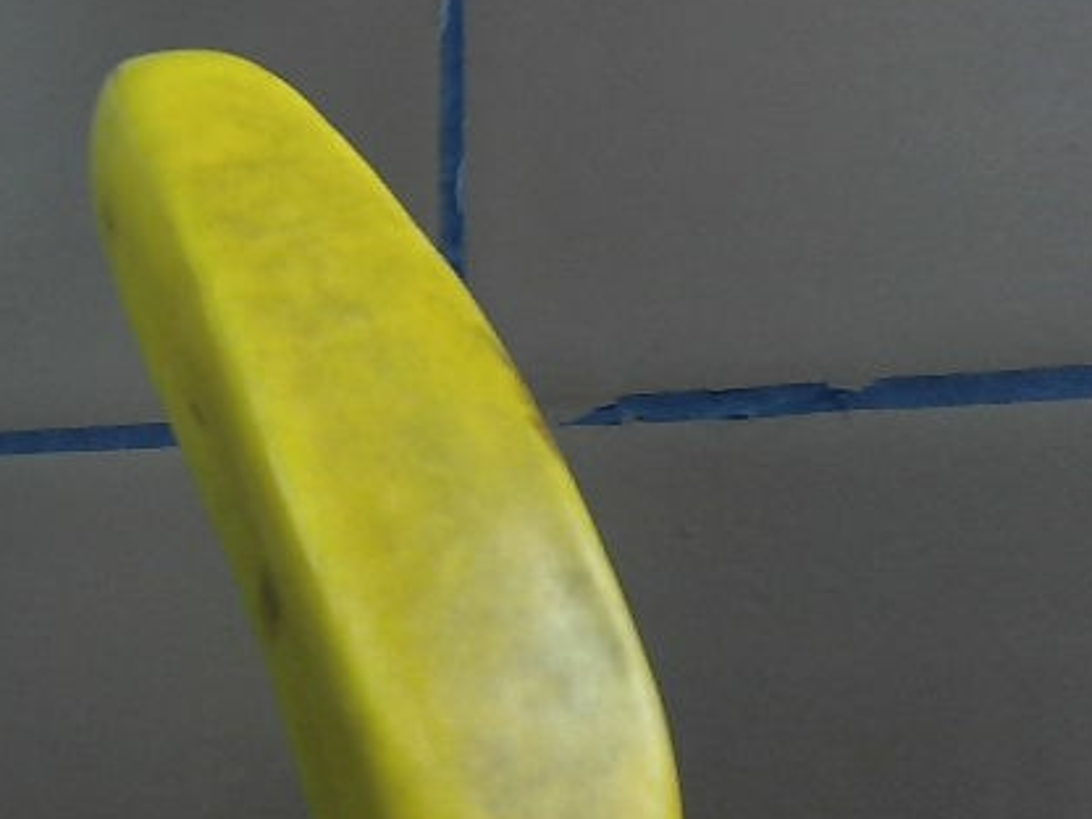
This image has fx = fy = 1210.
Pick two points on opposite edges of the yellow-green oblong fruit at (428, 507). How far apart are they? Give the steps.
Actual size ≈ 3.7 cm
Edge pixels: (237, 574), (560, 462)
Apparent size = √((560 - 237)² + (574 - 462)²) = 342 px
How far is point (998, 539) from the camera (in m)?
0.35
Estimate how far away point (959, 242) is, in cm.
37.8
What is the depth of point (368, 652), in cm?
11.8
